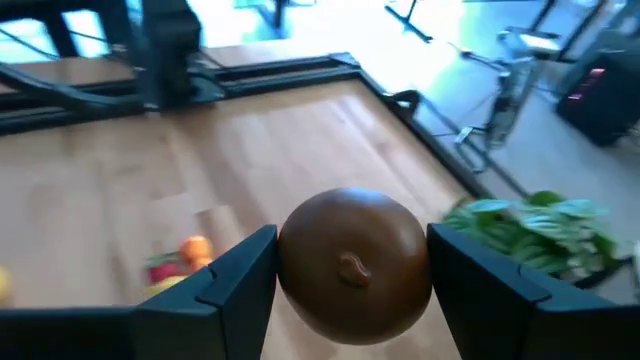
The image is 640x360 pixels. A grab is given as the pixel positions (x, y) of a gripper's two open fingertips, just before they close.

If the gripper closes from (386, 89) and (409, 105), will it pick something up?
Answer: Yes

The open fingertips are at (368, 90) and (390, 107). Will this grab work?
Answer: No

